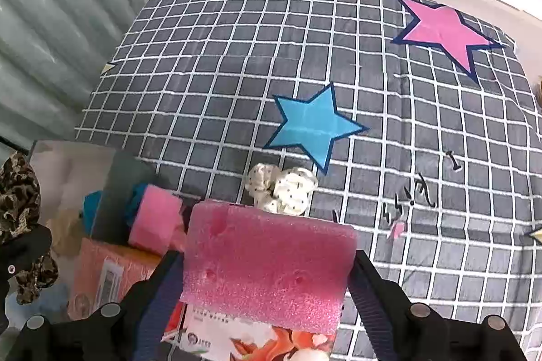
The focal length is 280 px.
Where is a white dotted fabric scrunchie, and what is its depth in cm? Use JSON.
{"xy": [276, 191], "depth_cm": 29.1}
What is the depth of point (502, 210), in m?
0.279
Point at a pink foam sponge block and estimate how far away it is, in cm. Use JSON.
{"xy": [256, 264], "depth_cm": 10.7}
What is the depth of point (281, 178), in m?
0.289
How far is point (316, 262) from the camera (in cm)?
10.4
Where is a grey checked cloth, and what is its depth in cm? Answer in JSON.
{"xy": [203, 60], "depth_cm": 42.5}
